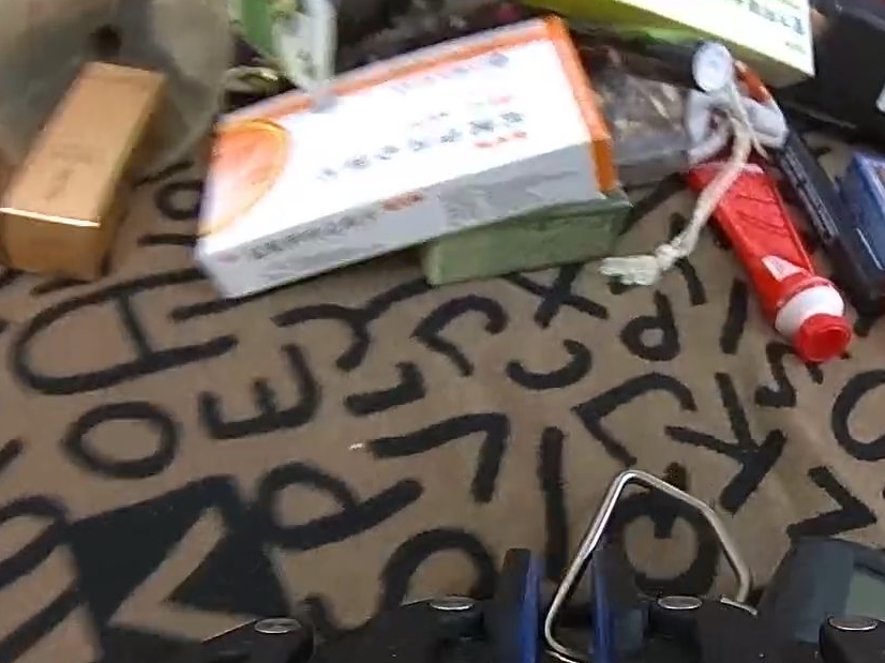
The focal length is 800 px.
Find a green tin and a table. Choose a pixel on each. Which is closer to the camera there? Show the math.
Green tin: pixel (527, 252), depth ≈ 23.5 cm
Table: pixel (420, 423), depth ≈ 19.5 cm
Comparison: 19.5 < 23.5
Closer: table
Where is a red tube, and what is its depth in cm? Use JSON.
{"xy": [774, 252], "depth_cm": 25.2}
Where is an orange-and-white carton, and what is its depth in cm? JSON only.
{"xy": [409, 155], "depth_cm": 20.4}
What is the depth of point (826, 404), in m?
0.223
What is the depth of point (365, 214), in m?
0.201
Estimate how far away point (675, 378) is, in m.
0.222
